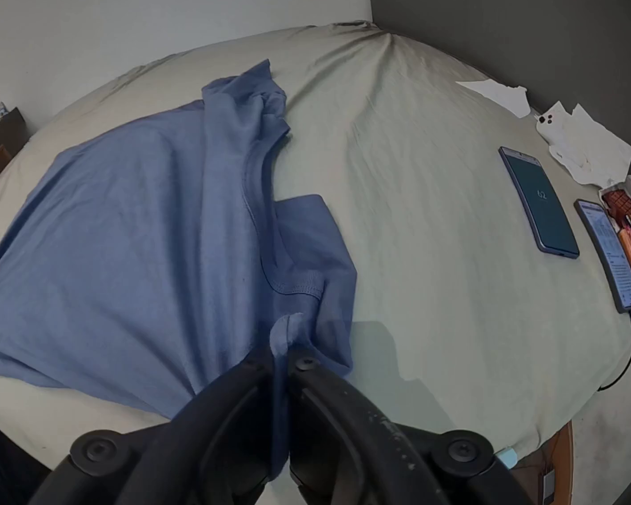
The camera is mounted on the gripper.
Q: How far is the spot at 270,146 beyond the spot at 410,389 as seen from the camera? Report lengths in millimetres. Just the number.
A: 118
Q: How far does the camera sit from the spot at 132,239? Report lengths in millimetres. Just the number.
A: 206
Q: I want to know how far the spot at 230,214 is from the camera. Report lengths in millimetres. Just the number.
A: 190
Q: Compared with the spot at 454,342, is the spot at 208,120 farther from the camera?
A: yes
Q: Would you say the spot at 360,272 lies more than 400 millimeters from where the camera is?
A: no
Q: Not the pixel distance, the real one: how far is the spot at 208,120 from the spot at 454,342? Report lengths in millimetres. Just the number.
A: 367
